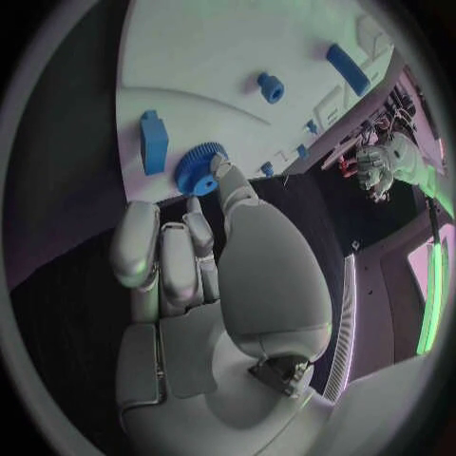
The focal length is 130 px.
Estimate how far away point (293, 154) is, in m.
0.27
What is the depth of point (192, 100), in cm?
6.4
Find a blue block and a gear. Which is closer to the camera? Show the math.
Blue block: pixel (152, 142), depth ~ 4.9 cm
Gear: pixel (198, 170), depth ~ 11.1 cm
Compare the depths: 4.9 < 11.1
Closer to the camera: blue block
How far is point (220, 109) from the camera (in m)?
0.08
